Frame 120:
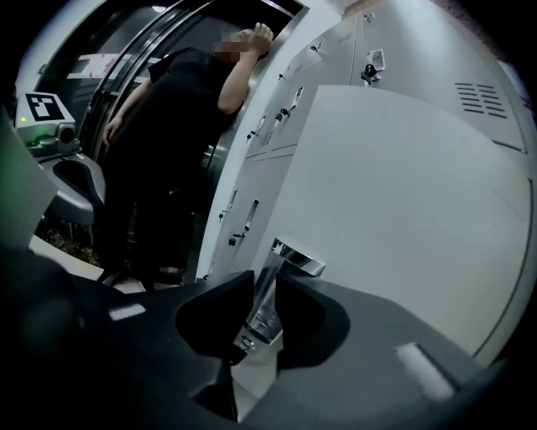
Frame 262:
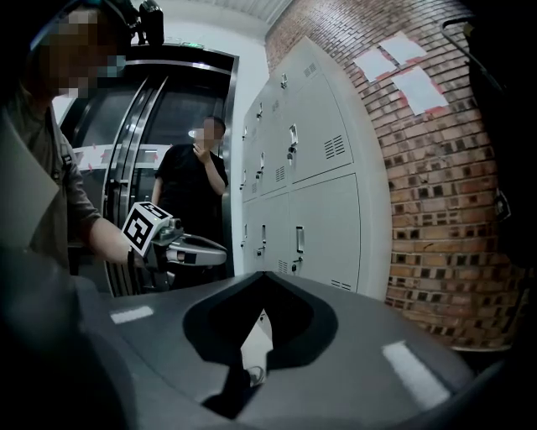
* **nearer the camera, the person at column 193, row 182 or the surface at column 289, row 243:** The surface at column 289, row 243
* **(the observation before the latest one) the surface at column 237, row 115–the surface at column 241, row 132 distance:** 4.2 inches
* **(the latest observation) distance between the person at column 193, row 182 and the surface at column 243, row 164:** 16.9 inches
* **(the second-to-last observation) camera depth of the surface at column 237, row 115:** 23.9 inches
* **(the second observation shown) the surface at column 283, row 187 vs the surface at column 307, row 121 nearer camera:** The surface at column 307, row 121
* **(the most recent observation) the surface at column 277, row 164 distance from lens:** 24.0 inches
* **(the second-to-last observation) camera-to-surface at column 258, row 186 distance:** 16.7 inches
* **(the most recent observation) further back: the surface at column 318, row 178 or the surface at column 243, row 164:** The surface at column 243, row 164
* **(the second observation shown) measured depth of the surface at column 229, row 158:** 40.0 inches
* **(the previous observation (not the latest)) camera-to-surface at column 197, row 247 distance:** 27.6 inches
